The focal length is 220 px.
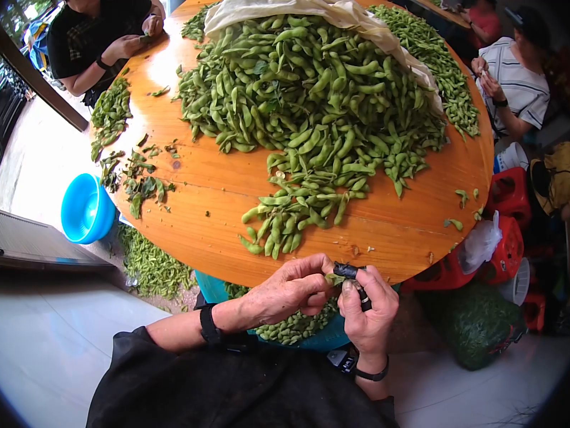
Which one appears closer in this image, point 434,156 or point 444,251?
point 444,251

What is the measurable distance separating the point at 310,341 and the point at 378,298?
0.22m

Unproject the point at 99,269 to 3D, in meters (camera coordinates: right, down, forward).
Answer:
(-1.123, 0.361, 0.940)

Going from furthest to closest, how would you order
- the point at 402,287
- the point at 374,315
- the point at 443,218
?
the point at 402,287, the point at 443,218, the point at 374,315

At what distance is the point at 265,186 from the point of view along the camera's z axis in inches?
13.44

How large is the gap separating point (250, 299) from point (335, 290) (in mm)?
109

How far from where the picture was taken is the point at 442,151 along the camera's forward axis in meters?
0.38

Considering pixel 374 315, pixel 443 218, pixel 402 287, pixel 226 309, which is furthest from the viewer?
pixel 402 287

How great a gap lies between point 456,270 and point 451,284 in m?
0.08

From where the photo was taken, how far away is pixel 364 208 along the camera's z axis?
13.54 inches

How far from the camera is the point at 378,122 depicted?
1.104 feet

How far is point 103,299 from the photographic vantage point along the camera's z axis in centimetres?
86.7

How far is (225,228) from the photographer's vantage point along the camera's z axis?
32.4 centimetres

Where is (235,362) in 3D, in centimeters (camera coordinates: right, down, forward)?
(-6.5, 20.2, 24.0)

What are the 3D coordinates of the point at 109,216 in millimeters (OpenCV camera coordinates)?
(-972, 32, 923)

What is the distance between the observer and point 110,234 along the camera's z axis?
987 millimetres

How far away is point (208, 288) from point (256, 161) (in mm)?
240

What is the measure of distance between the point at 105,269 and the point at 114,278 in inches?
3.53

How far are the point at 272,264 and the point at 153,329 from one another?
0.714ft

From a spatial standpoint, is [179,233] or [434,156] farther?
[434,156]

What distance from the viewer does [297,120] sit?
0.33 metres

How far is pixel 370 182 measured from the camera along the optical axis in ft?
1.13

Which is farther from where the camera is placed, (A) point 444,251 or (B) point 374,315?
(A) point 444,251
